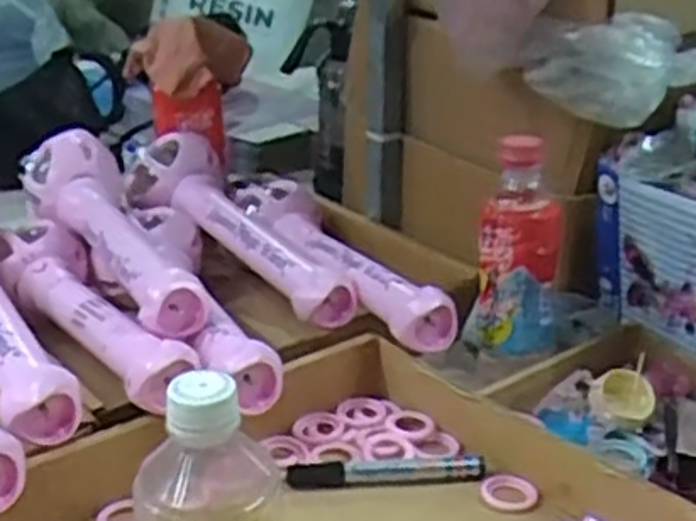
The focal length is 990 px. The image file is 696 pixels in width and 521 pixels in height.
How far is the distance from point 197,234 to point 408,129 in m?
0.223

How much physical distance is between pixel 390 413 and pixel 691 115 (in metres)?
0.345

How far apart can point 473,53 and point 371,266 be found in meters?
0.190

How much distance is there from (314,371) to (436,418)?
9.6 centimetres

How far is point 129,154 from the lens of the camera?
3.267ft

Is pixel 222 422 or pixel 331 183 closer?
pixel 222 422

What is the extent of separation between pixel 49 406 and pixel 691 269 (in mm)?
468

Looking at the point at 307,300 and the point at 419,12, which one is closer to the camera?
the point at 307,300

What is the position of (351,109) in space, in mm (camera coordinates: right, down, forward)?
(3, -154, 1010)

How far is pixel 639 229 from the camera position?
2.518 ft

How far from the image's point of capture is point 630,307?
2.687ft

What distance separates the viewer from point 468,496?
0.672m

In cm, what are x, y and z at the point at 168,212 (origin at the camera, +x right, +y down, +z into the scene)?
(-16.3, -4.4, 90.2)

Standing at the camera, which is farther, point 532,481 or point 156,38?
point 156,38

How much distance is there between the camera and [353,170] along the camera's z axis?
105.2cm

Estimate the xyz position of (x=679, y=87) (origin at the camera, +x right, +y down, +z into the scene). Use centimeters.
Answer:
(27.2, -14.2, 81.2)

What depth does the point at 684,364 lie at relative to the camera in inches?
31.08

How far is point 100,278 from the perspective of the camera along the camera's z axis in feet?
2.904

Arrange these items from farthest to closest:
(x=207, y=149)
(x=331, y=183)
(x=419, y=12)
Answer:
(x=331, y=183) → (x=207, y=149) → (x=419, y=12)

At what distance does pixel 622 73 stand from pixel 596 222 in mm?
148

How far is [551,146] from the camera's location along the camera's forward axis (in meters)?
0.814

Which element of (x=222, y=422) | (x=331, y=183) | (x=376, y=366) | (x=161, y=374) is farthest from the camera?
(x=331, y=183)

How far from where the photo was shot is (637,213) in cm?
76.2
